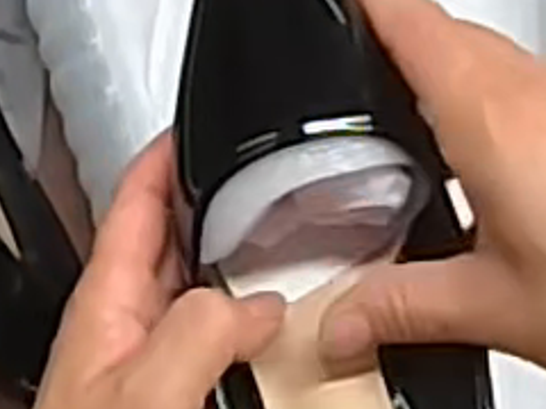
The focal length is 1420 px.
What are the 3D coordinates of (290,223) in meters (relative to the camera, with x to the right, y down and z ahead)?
(0.005, 0.005, 0.406)

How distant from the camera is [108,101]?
0.517m

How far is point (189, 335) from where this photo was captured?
37.3cm

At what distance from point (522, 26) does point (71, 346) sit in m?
0.250

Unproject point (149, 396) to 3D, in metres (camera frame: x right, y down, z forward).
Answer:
(-0.032, 0.050, 0.368)

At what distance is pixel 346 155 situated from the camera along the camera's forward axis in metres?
0.375

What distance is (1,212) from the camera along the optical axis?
60.9 cm

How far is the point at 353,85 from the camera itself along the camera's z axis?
387 millimetres

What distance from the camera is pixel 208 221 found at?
390mm

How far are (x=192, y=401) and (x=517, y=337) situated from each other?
8.5 centimetres

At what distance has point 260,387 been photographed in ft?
1.334

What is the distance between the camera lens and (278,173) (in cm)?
38.1

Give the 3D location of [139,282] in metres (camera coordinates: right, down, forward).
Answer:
(-0.037, 0.022, 0.395)

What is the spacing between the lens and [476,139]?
1.150ft

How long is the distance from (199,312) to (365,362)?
0.054m
